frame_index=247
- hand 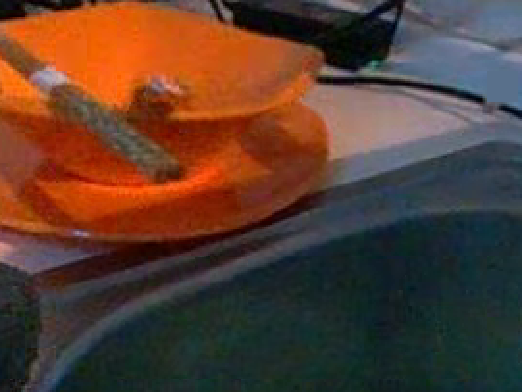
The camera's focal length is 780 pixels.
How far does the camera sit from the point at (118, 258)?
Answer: ~33.3 centimetres
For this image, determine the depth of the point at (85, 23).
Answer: ~46.3 centimetres
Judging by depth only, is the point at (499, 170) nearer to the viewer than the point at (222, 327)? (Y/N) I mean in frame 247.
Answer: N
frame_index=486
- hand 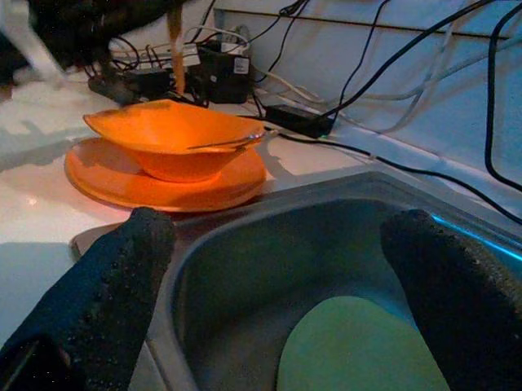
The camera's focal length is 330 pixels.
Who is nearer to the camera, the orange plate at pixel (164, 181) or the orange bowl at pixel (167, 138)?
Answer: the orange plate
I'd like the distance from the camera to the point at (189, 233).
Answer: ~29.6 centimetres
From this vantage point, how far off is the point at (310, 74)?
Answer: ~63.4 centimetres
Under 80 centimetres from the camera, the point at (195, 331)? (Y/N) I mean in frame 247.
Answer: Y
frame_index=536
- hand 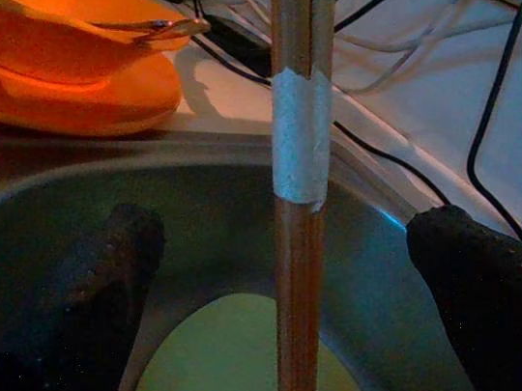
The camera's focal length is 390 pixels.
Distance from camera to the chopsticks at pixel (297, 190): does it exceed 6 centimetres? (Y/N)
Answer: Y
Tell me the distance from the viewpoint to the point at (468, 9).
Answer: ~36.2 centimetres
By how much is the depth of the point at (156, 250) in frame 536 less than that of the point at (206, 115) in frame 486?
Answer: 34.2 centimetres
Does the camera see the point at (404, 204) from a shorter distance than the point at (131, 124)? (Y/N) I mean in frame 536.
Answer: N
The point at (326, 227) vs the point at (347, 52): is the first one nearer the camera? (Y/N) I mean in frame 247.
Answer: Y
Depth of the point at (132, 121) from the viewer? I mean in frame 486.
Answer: ~40.5 centimetres
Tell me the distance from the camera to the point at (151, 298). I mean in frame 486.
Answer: ~8.4 centimetres
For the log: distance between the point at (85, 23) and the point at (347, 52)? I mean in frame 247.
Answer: ~21.6 centimetres
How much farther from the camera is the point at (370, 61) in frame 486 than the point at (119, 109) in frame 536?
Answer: 24.9 centimetres
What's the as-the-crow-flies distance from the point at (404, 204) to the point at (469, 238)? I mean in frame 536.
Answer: ~30.9 centimetres
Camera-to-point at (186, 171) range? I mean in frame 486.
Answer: ~34.3 centimetres
